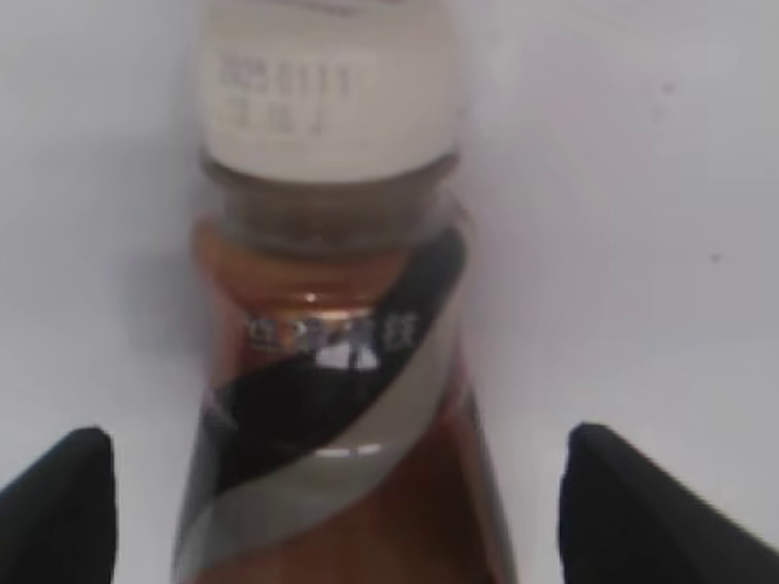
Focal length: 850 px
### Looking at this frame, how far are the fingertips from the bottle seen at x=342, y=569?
13 mm

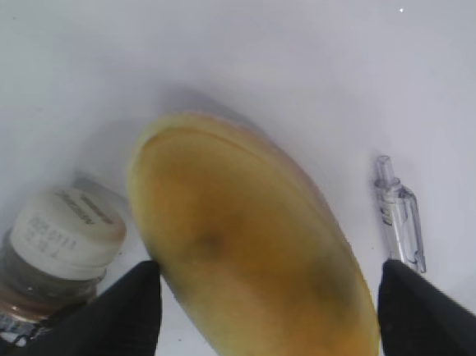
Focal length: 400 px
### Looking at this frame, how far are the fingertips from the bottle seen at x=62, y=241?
63 mm

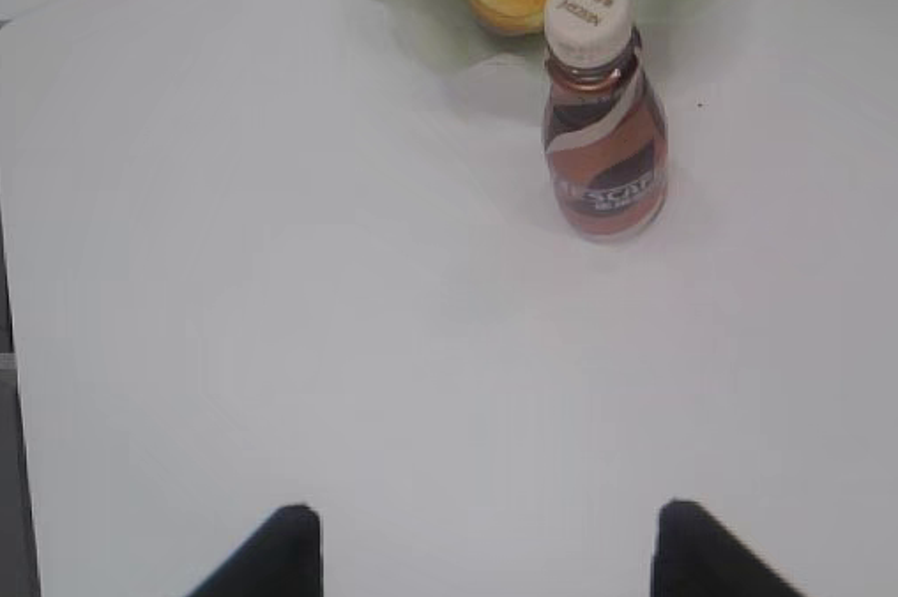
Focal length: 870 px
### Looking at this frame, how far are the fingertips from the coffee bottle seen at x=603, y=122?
272 mm

